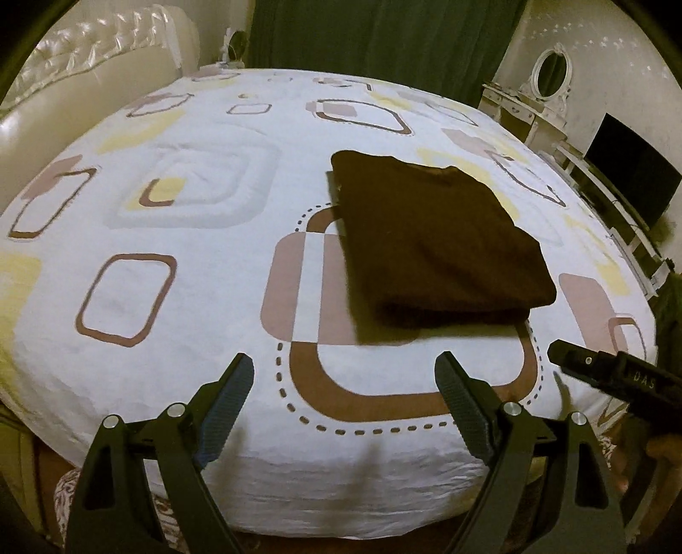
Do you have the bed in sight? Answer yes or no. yes
